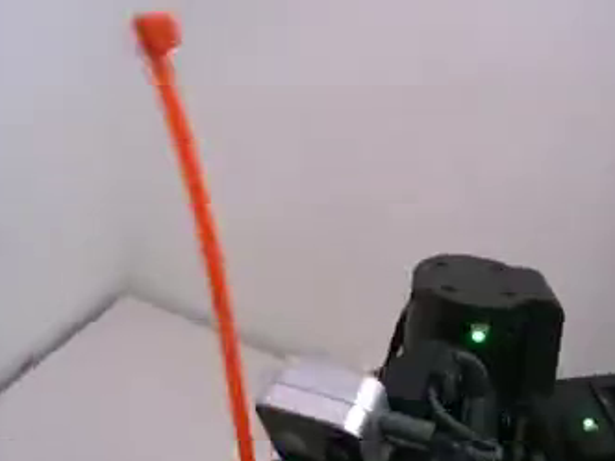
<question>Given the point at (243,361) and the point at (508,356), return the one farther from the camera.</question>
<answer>point at (243,361)</answer>
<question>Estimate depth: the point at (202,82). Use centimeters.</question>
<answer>99.0</answer>
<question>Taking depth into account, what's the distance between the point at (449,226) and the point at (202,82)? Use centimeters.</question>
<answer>37.8</answer>
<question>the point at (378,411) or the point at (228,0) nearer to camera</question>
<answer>point at (378,411)</answer>
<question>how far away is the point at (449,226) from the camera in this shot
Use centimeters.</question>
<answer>96.5</answer>
